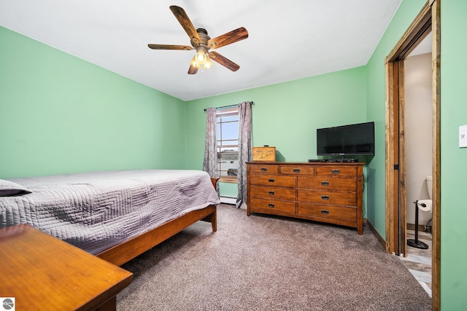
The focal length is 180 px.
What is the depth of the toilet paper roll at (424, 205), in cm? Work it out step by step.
Edge pixels: (417, 205), (432, 205)
Physical span ≈ 16.5 cm
Apparent span = 432 - 417 = 15 px
Distance = focal length · physical span / apparent span = 180 · 16.5 / 15 = 198.0 cm
